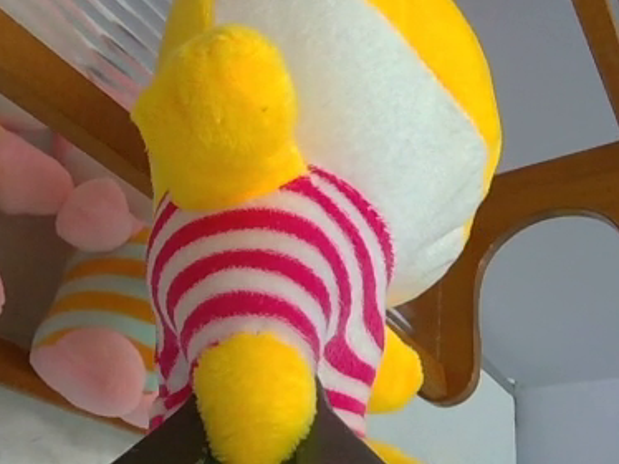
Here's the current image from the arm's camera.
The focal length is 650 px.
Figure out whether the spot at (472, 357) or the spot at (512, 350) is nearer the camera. the spot at (472, 357)
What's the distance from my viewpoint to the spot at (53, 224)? 28.4 centimeters
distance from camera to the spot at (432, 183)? 16.0 centimeters
